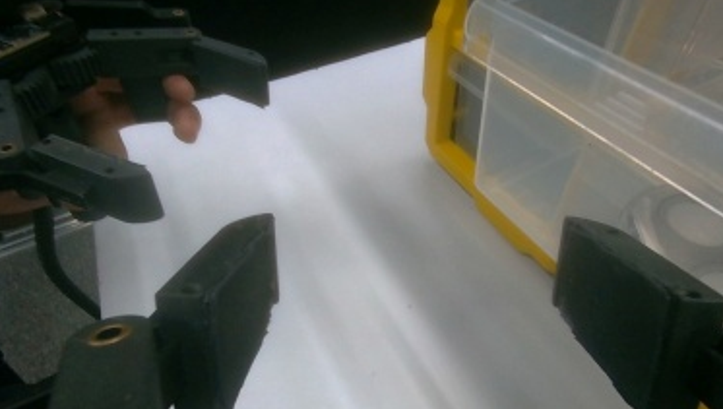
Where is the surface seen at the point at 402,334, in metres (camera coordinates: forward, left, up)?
(0.261, -0.026, -0.081)

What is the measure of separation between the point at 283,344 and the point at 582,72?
0.22m

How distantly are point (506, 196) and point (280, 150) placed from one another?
26.9 centimetres

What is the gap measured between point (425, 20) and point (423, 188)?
0.915 feet

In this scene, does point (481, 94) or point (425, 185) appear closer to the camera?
point (481, 94)

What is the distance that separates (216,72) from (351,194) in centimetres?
16.5

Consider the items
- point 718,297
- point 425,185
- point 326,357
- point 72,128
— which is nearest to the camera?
point 718,297

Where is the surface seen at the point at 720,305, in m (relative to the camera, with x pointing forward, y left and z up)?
(0.063, -0.056, -0.016)

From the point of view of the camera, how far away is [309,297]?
0.28m

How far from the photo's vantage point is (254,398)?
240 millimetres

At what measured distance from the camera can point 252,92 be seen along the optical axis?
20.8 cm

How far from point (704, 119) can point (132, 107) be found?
0.24 meters

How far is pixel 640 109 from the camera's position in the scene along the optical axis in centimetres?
9.1

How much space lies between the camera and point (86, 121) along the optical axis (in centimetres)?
22.9

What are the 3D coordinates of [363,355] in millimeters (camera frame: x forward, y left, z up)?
(253, -1, -91)

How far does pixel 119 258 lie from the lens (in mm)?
317

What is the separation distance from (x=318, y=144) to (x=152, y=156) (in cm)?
15.3

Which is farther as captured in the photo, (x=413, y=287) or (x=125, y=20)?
(x=413, y=287)

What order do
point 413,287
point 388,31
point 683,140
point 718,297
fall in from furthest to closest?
point 388,31 → point 413,287 → point 683,140 → point 718,297

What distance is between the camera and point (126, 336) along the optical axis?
0.06 meters

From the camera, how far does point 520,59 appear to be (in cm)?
11.7

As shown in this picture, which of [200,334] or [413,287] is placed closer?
[200,334]

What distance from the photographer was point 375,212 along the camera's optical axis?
1.098ft
